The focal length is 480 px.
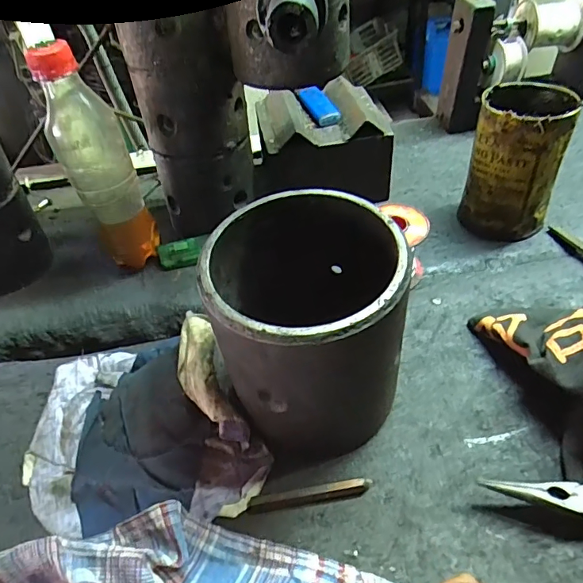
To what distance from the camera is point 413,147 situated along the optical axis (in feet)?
1.875

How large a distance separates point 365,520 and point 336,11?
0.329 m

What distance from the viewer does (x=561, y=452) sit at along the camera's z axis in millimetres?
291

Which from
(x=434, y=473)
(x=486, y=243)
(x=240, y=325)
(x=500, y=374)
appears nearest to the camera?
(x=240, y=325)

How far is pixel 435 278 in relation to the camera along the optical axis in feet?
1.347

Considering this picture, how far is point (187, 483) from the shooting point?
0.969 ft

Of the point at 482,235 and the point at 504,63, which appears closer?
the point at 482,235

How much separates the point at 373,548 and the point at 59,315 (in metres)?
0.313

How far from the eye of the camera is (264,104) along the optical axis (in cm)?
50.3

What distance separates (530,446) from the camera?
0.975ft

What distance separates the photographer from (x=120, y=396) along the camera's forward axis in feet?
1.082

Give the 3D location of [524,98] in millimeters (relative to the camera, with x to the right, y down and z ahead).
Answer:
(203, -168, 414)

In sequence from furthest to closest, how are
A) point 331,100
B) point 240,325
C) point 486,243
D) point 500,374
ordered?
point 331,100 → point 486,243 → point 500,374 → point 240,325

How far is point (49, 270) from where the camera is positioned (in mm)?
461

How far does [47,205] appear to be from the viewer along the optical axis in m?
0.542

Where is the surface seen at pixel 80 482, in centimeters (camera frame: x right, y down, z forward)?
(-13.3, 12.1, 30.1)

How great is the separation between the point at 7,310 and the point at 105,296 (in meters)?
0.082

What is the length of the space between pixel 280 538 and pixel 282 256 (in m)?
0.168

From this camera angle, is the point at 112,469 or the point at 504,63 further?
the point at 504,63

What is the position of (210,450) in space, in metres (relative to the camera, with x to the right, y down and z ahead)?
(-0.052, 0.102, 0.308)

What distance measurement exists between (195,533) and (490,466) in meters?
0.182

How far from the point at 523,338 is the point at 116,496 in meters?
0.277

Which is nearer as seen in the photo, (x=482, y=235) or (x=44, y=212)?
(x=482, y=235)
